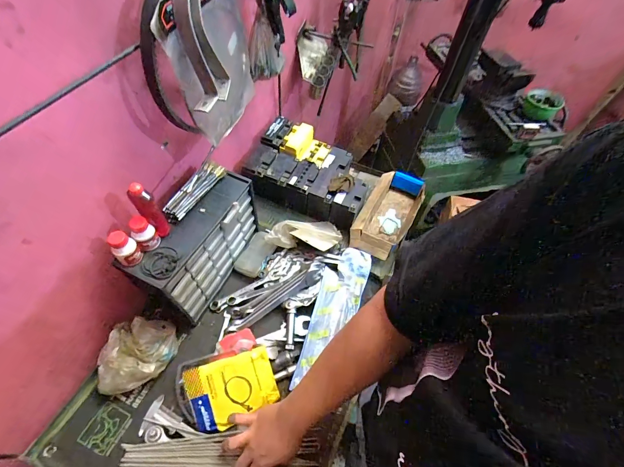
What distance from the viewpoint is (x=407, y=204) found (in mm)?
915

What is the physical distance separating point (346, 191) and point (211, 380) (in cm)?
53.9

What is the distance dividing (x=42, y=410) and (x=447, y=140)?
4.816 feet

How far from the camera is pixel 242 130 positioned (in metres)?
1.016

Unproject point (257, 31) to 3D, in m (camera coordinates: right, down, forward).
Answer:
(-0.115, -0.423, 0.651)

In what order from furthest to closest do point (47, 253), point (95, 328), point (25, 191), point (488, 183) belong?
point (488, 183), point (95, 328), point (47, 253), point (25, 191)

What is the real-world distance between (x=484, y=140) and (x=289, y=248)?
3.149ft

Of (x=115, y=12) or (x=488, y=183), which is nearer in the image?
(x=115, y=12)

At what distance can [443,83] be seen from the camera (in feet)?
3.696

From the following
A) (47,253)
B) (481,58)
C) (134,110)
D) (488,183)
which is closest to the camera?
(47,253)

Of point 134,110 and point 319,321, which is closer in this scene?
point 134,110

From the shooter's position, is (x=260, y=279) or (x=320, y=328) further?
(x=260, y=279)

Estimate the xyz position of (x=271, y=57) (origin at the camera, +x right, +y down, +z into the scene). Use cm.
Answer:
(-9.2, -39.9, 70.4)

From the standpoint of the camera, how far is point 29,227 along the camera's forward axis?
1.463 ft

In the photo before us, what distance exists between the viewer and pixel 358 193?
0.823m

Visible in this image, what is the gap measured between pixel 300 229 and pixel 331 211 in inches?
4.51

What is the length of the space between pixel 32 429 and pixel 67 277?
294 mm

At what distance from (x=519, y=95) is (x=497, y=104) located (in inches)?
3.63

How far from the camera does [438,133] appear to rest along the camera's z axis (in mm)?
1273

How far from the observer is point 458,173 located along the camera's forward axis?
132.3 centimetres

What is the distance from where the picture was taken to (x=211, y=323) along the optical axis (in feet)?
2.343

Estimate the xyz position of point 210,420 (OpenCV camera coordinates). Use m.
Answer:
(-0.193, 0.357, 0.590)

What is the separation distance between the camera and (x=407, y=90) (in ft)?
6.498
